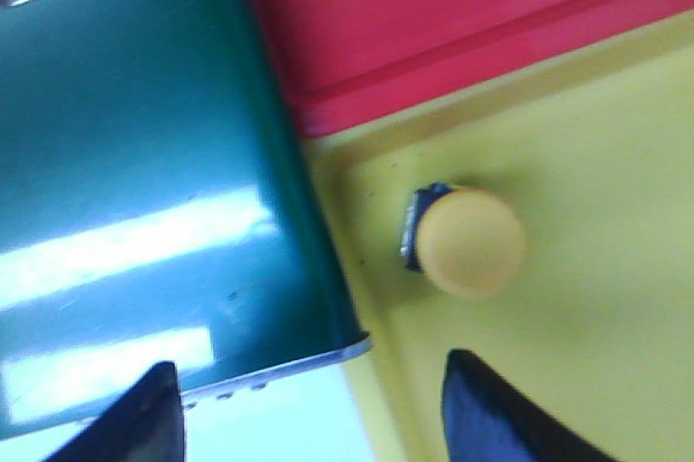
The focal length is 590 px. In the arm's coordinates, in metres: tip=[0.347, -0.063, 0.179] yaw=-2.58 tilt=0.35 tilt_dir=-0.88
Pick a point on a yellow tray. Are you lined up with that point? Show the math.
Yellow tray: at (580, 135)
Spot straight below the gripper: (332, 327)
Error right in the image ≈ 0.114 m
Error up in the image ≈ 0.076 m
Image right, in the arm's axes = (cos(yaw), sin(yaw)) = (cos(-2.58), sin(-2.58)) = (-0.846, -0.533)
Image up, in the arm's axes = (-sin(yaw), cos(yaw)) = (0.533, -0.846)
Move = error right * image right + error up * image up = 0.114 * (-0.846, -0.533) + 0.076 * (0.533, -0.846) = (-0.056, -0.125) m
Goal = tip + move = (0.347, -0.063) + (-0.056, -0.125) = (0.291, -0.188) m
Distance to move = sqrt((-0.056)^2 + (-0.125)^2) = 0.137 m
Lined up (within 0.02 m)? 0.137 >= 0.02, so no
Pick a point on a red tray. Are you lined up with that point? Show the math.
Red tray: at (371, 42)
Spot straight below the gripper: (332, 327)
Error right in the image ≈ 0.020 m
Error up in the image ≈ 0.121 m
Image right, in the arm's axes = (cos(yaw), sin(yaw)) = (cos(-2.58), sin(-2.58)) = (-0.846, -0.533)
Image up, in the arm's axes = (-sin(yaw), cos(yaw)) = (0.533, -0.846)
Move = error right * image right + error up * image up = 0.020 * (-0.846, -0.533) + 0.121 * (0.533, -0.846) = (0.048, -0.113) m
Goal = tip + move = (0.347, -0.063) + (0.048, -0.113) = (0.395, -0.176) m
Distance to move = sqrt(0.048^2 + (-0.113)^2) = 0.123 m
Lined up (within 0.02 m)? 0.123 >= 0.02, so no
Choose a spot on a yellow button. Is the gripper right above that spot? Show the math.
Yellow button: at (472, 236)
Spot straight below the gripper: (332, 327)
Error right in the image ≈ 0.048 m
Error up in the image ≈ 0.031 m
Image right, in the arm's axes = (cos(yaw), sin(yaw)) = (cos(-2.58), sin(-2.58)) = (-0.846, -0.533)
Image up, in the arm's axes = (-sin(yaw), cos(yaw)) = (0.533, -0.846)
Move = error right * image right + error up * image up = 0.048 * (-0.846, -0.533) + 0.031 * (0.533, -0.846) = (-0.024, -0.052) m
Goal = tip + move = (0.347, -0.063) + (-0.024, -0.052) = (0.323, -0.115) m
Distance to move = sqrt((-0.024)^2 + (-0.052)^2) = 0.057 m
Lined up (within 0.02 m)? 0.057 >= 0.02, so no
